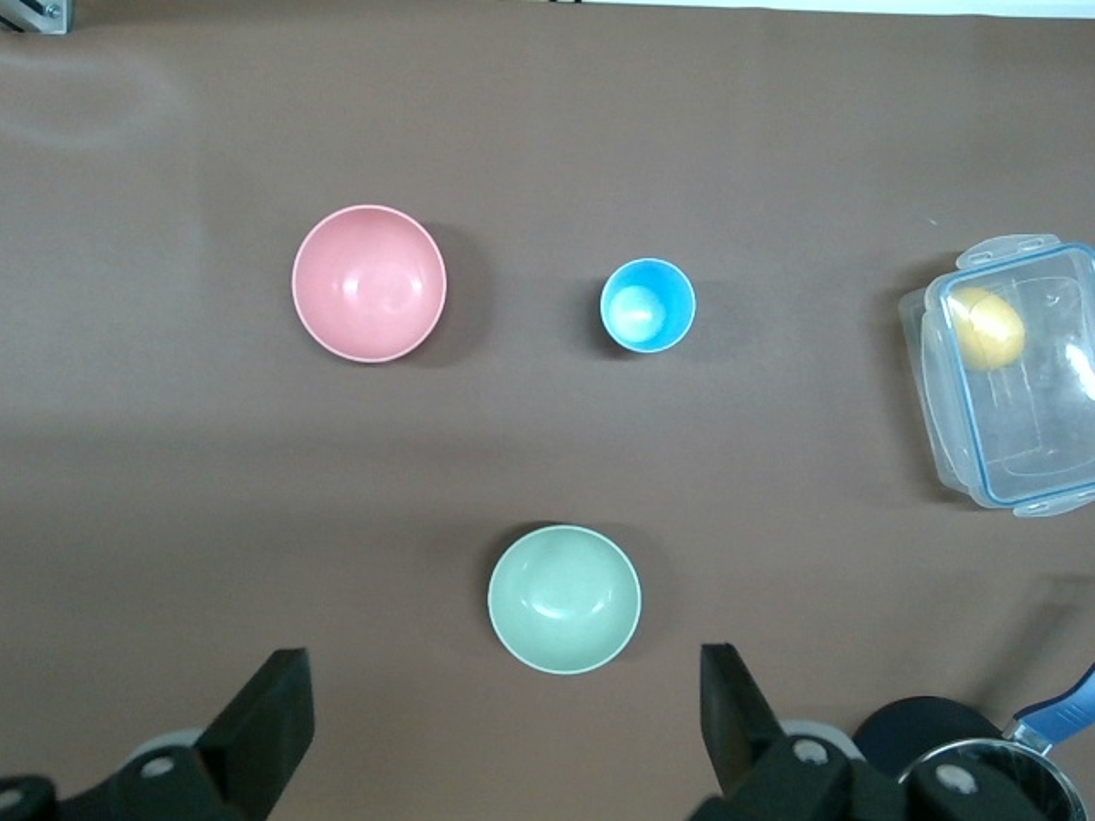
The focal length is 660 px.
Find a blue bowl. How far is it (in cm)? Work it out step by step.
Location: (647, 300)
Edge pixels: (614, 339), (681, 272)
Apparent span = √((681 - 614)² + (339 - 272)²) = 95 px
True span ≈ 8.5 cm
Distance from the camera = focal length · true span / apparent span = 660 · 8.5 / 95 = 59.1 cm
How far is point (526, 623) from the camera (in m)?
0.609
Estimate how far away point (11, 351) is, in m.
0.635
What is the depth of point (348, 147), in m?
0.614
